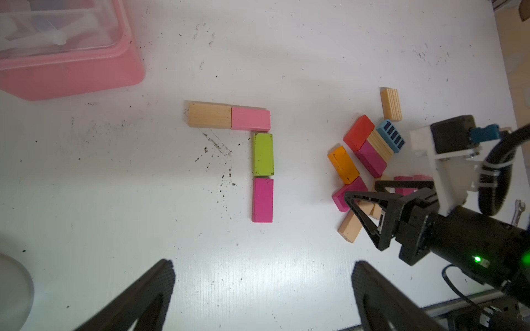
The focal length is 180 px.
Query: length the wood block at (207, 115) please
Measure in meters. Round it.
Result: 0.06 m
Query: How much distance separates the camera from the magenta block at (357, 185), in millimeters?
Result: 312 mm
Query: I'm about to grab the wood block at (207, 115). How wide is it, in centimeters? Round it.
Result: 3 cm
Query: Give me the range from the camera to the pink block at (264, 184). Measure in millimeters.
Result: 270 mm
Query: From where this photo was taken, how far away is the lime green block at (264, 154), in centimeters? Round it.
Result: 28 cm
